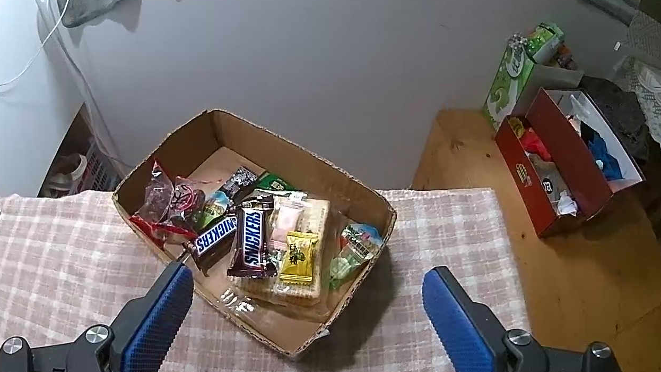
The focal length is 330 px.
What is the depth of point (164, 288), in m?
0.092
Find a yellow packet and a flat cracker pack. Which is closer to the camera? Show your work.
Yellow packet: pixel (298, 261), depth: about 28.0 cm
Flat cracker pack: pixel (317, 219), depth: about 31.4 cm
Comparison: 28.0 < 31.4
Closer to the camera: yellow packet
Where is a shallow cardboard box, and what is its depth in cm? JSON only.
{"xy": [283, 148], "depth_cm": 35.5}
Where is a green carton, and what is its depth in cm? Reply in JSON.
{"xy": [511, 78], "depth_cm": 66.4}
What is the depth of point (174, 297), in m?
0.095
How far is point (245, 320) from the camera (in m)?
0.289
